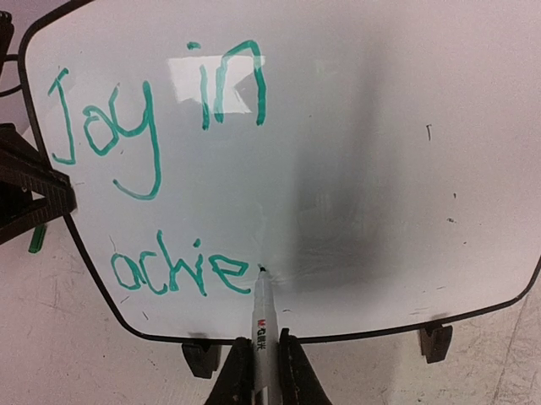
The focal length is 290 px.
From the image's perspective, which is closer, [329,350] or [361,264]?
[361,264]

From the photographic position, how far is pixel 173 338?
18.3 centimetres

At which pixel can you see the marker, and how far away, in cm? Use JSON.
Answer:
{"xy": [260, 312], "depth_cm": 10.8}

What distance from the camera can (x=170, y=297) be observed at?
165 millimetres

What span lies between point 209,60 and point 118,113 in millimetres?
48

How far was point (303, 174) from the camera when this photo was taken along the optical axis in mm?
123

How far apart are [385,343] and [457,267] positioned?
7.8cm

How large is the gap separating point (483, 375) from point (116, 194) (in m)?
0.27

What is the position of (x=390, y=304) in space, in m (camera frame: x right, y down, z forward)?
(0.075, 0.059, 0.155)

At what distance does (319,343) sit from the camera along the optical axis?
0.618 ft

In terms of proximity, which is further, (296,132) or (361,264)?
(361,264)

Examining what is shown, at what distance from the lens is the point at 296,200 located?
0.424 ft

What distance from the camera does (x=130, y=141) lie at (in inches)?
4.75

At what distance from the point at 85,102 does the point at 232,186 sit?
0.267ft

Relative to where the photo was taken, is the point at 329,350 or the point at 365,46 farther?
the point at 329,350

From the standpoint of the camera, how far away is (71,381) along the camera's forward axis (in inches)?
7.46

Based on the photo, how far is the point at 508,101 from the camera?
0.318ft

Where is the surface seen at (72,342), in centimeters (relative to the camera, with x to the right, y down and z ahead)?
(-18.0, 12.9, 21.1)
